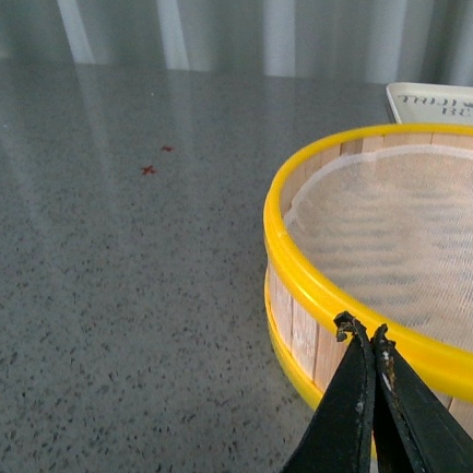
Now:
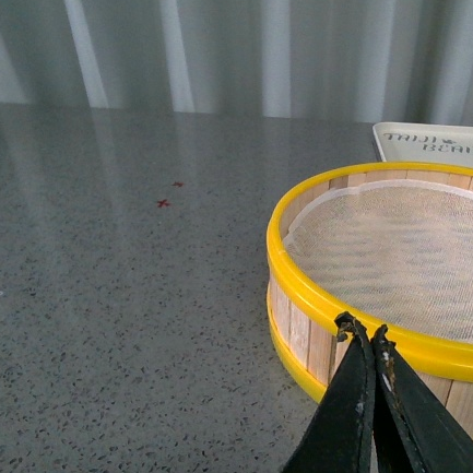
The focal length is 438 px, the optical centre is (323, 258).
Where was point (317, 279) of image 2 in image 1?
[325, 265]
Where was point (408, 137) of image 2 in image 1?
[425, 99]
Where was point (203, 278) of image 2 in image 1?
[190, 259]
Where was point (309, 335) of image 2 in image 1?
[317, 342]
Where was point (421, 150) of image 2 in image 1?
[440, 113]
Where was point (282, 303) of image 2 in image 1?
[282, 298]
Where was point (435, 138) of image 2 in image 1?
[455, 101]
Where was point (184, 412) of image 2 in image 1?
[158, 434]
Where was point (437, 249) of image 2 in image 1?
[469, 229]
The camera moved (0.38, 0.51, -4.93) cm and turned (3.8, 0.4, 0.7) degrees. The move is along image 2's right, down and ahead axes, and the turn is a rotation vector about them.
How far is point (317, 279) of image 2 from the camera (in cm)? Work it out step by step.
Same point in image 1: (325, 265)
Lens distortion: small
Corrected for the turn = (325, 265) rotated by (-3.8, -0.4, -0.7) degrees = (322, 294)
Shift in y = 294 - 279 = 15 px
Pixels from centre = 294 - 258 = 36 px
Depth = (focal length · move down - pixels from centre · move ahead) / shift = (438 · 0.51 - 36 · (-4.93)) / 15 = (223.38 - (-177.48)) / 15 = 400.86 / 15 = 26.7 cm
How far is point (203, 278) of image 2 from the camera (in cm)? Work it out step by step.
Same point in image 1: (190, 259)
Lens distortion: small
Corrected for the turn = (190, 259) rotated by (-3.8, -0.4, -0.7) degrees = (187, 290)
Shift in x = 187 - 203 = -16 px
Pixels from centre = 187 - 323 = -136 px
Depth = (focal length · move right - pixels from centre · move ahead) / shift = (438 · 0.38 - (-136) · (-4.93)) / (-16) = (166.44 - 670.48) / (-16) = -504.04 / (-16) = 31.5 cm
